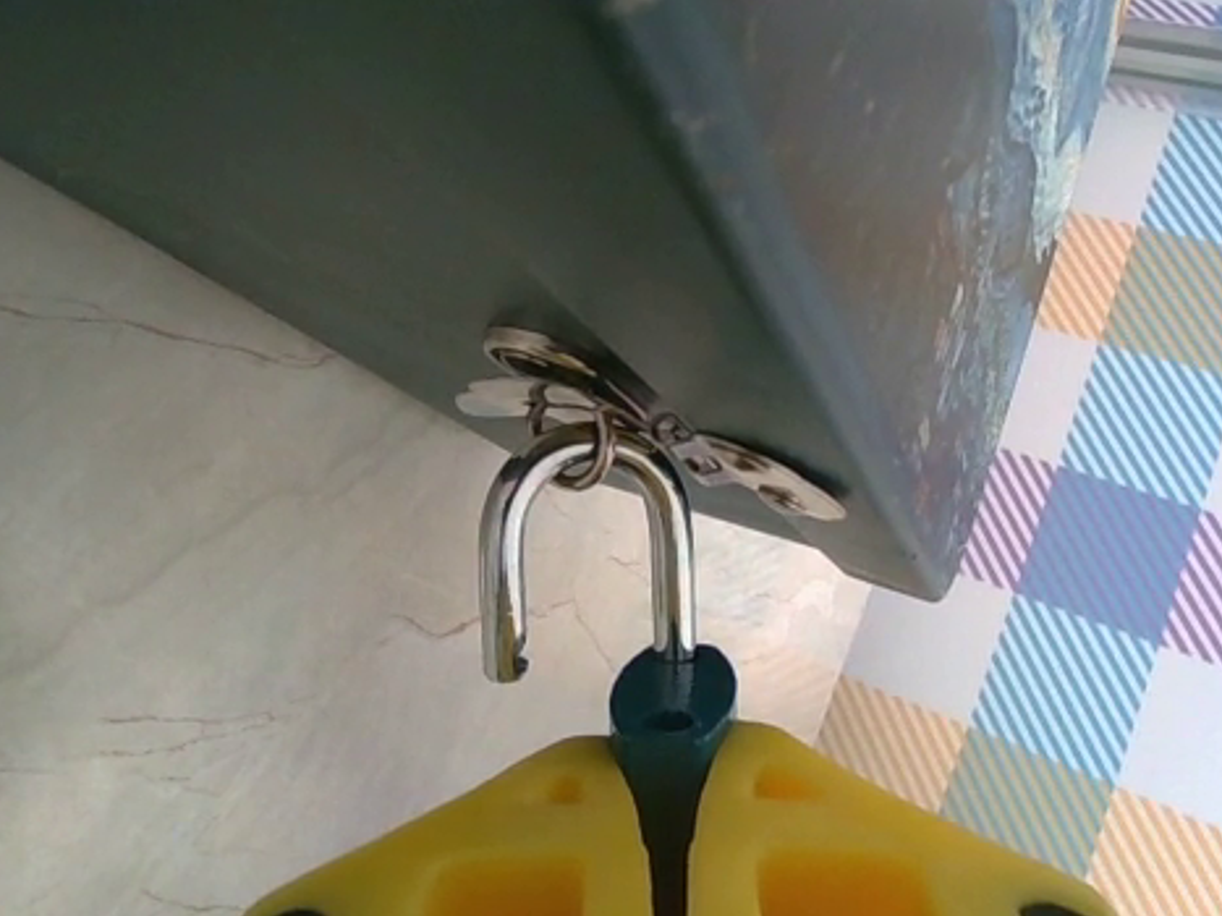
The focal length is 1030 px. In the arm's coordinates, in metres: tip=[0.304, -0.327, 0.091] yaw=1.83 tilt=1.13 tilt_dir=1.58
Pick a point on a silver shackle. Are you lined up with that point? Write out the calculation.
Silver shackle: at (574, 443)
Going straight down, the gripper lands at: (115, 549)
Offset right in the picture ≈ 0.017 m
Offset up in the picture ≈ 0.022 m
Picture right, in the arm's axes = (cos(yaw), sin(yaw)) = (cos(1.83), sin(1.83)) = (-0.256, 0.967)
Picture up, in the arm's axes = (-sin(yaw), cos(yaw)) = (-0.967, -0.256)
Move = offset right * picture right + offset up * picture up = 0.017 * (-0.256, 0.967) + 0.022 * (-0.967, -0.256) = (-0.026, 0.011) m
Goal = tip + move = (0.304, -0.327) + (-0.026, 0.011) = (0.278, -0.316) m
Length of the move = sqrt((-0.026)^2 + 0.011^2) = 0.028 m
Lined up (within 0.02 m)? 0.028 >= 0.02, so no
